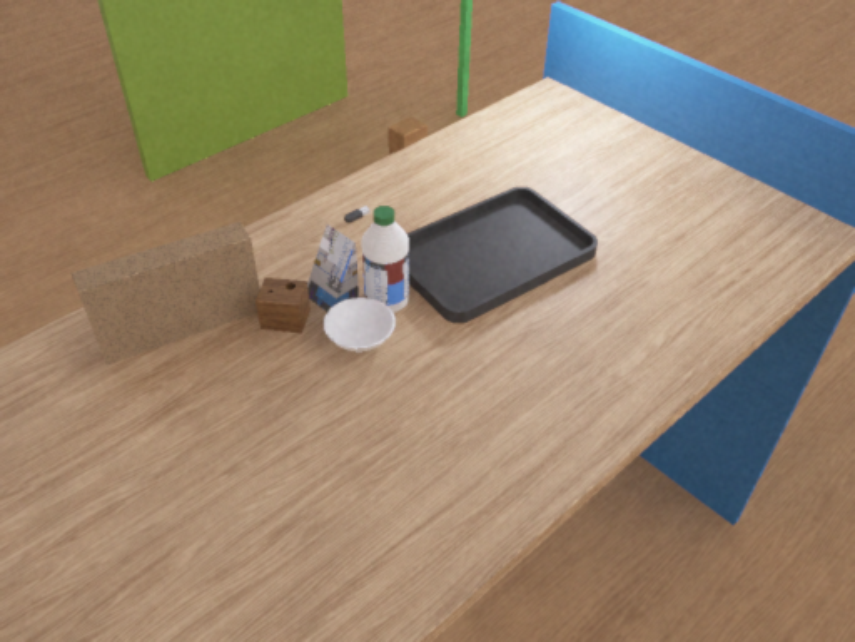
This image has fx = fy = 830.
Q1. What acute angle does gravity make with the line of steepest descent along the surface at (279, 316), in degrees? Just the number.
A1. 0

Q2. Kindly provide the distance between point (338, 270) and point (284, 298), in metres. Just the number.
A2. 0.09

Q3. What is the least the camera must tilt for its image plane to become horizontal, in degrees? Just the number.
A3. 45

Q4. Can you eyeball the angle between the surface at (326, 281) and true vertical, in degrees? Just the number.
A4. 29

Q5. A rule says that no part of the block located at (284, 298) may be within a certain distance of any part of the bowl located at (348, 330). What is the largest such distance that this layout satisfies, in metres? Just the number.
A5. 0.03

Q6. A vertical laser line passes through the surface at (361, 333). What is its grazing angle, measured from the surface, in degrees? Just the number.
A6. 90

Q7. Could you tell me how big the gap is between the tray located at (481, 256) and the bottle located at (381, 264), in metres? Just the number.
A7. 0.01

